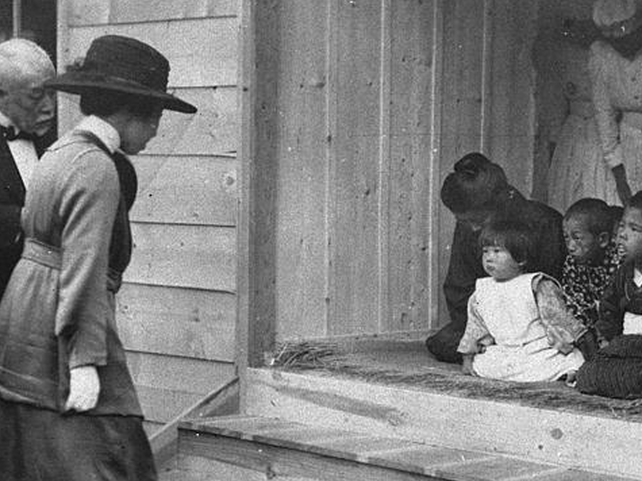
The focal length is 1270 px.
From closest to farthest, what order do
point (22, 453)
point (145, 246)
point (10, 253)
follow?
point (22, 453)
point (10, 253)
point (145, 246)

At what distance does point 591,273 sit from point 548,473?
142 cm

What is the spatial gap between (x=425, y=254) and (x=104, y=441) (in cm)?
250

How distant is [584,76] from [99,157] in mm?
3320

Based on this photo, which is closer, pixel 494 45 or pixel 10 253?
pixel 10 253

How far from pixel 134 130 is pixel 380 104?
76.1 inches

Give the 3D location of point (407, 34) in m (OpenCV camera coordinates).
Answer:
(0.38, -0.91, 5.63)

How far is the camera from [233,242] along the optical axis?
5015 millimetres

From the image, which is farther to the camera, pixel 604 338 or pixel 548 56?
pixel 548 56

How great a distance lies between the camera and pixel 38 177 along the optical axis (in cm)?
365

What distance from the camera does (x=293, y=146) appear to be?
5093 mm

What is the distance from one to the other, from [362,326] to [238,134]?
1.06 meters

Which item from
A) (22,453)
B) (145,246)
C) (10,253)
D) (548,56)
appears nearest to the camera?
(22,453)

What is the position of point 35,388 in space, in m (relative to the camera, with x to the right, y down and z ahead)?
(-0.82, 0.42, 3.62)

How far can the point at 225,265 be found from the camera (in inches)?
199

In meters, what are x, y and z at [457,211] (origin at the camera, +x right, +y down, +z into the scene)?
(0.61, -0.13, 5.66)

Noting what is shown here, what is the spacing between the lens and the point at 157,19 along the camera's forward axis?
526cm

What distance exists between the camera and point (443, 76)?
5.84 m

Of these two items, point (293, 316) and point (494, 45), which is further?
point (494, 45)

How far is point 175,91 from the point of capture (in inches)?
205

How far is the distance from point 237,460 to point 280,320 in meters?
0.65

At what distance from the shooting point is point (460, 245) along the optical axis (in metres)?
5.56

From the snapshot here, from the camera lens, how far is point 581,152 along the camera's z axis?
625 centimetres
